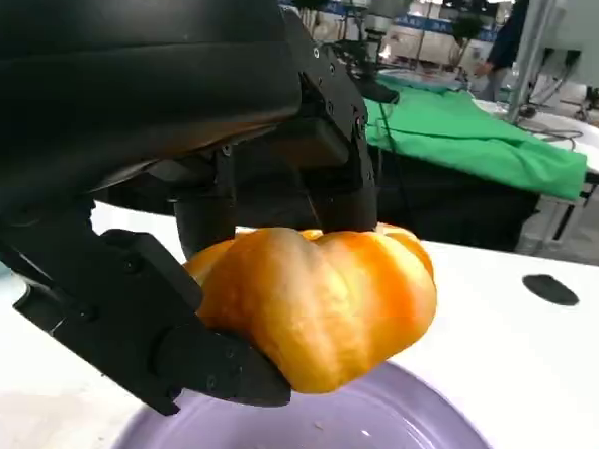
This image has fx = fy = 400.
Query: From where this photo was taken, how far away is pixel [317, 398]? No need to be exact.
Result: ~10 inches.
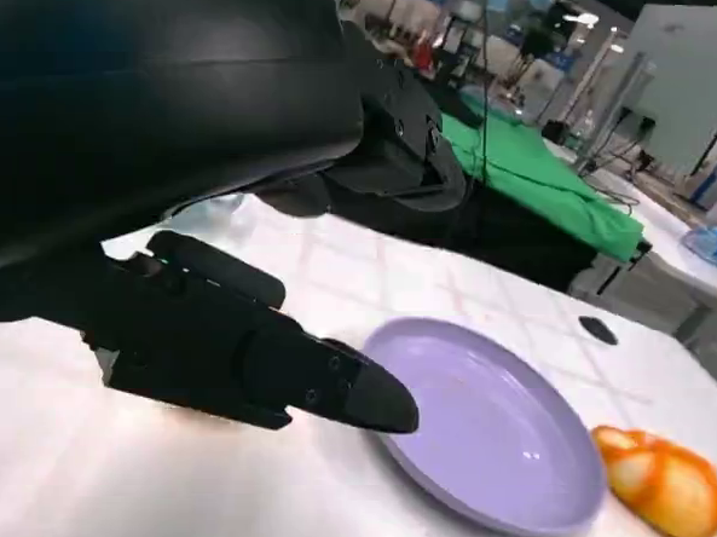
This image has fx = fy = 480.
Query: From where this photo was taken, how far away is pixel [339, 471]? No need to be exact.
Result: ~11 inches.
